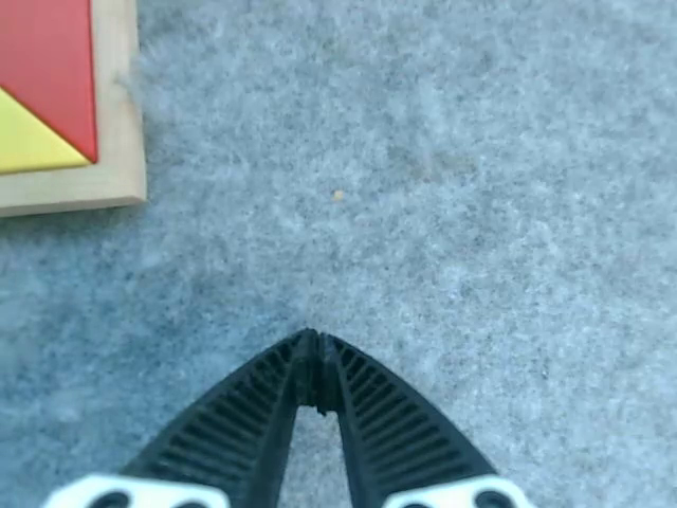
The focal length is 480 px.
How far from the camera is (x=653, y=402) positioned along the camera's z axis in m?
0.14

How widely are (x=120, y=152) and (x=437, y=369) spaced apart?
0.10 m

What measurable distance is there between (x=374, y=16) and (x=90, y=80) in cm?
8.3

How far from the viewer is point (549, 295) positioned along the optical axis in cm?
13.9

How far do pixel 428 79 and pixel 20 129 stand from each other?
0.11m

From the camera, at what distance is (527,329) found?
0.14 m

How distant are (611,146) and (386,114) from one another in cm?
6.9

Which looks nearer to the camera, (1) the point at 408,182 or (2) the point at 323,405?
(2) the point at 323,405

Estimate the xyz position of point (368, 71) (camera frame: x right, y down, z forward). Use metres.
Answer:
(0.005, -0.055, 0.143)

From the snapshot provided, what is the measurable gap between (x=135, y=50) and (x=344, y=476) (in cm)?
13.4

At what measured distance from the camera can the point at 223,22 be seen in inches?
5.64

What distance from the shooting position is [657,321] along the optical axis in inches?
5.50

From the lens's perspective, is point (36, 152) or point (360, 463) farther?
point (36, 152)

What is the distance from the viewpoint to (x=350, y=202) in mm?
139

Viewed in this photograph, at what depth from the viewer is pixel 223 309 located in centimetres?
13.3

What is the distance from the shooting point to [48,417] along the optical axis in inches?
5.02

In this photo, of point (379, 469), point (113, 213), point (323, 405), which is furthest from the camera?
point (113, 213)

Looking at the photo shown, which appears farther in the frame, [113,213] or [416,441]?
[113,213]

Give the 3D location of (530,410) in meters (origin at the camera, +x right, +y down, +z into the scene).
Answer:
(0.050, 0.044, 0.135)

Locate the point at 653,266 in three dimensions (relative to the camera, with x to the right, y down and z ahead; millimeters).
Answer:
(89, 3, 141)

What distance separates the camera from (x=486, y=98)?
0.14 meters

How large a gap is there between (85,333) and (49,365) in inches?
0.49

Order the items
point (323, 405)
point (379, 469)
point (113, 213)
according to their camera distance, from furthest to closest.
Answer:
point (113, 213) → point (323, 405) → point (379, 469)
